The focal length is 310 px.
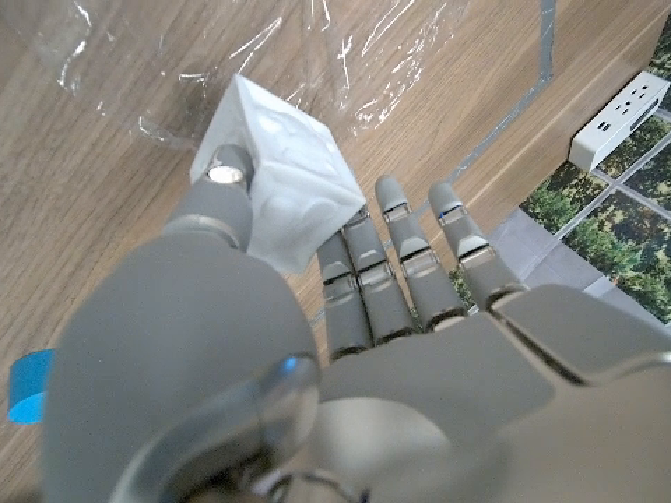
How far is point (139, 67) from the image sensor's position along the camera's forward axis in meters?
0.17

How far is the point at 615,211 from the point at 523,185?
158 millimetres

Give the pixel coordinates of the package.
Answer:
(281, 171)

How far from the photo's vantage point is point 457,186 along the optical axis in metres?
0.43

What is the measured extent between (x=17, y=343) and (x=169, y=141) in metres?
0.19

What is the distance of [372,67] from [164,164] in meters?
0.16

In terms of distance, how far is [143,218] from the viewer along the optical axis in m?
0.23

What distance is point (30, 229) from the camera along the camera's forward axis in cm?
19.9

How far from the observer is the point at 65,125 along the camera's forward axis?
175 mm

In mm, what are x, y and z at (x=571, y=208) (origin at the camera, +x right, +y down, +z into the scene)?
(439, -72, 551)

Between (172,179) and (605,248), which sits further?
(605,248)

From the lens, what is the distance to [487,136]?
1.255 feet

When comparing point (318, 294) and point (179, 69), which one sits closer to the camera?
point (179, 69)

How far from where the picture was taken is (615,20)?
361 mm

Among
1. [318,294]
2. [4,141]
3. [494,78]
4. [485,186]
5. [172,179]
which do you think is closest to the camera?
[4,141]

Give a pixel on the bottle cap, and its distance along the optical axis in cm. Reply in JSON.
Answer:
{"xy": [28, 389], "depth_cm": 23.7}

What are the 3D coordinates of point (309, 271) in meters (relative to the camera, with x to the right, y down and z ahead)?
(-0.030, 0.023, 0.379)

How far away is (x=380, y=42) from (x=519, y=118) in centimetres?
26.2

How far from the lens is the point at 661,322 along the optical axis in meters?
0.44
